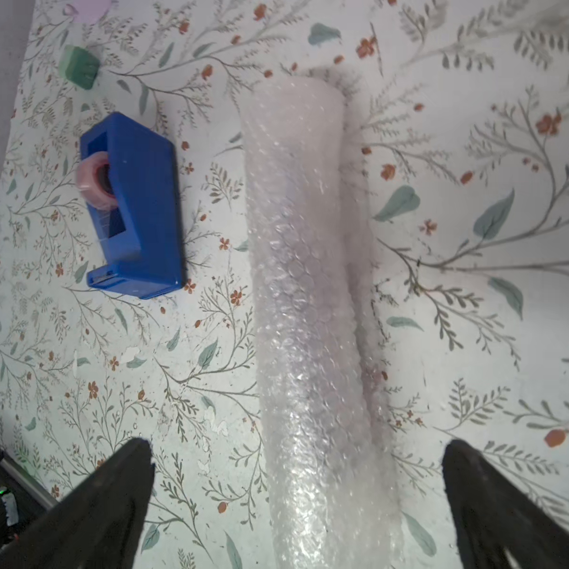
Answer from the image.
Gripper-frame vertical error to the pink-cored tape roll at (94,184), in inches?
up 1.3

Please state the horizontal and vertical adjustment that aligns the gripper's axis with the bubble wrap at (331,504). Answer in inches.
right 0.7, down 4.0

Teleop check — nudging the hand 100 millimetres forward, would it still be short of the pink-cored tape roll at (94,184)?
yes

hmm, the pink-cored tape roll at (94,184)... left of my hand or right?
left

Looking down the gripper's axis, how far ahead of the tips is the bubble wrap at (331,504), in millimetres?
46

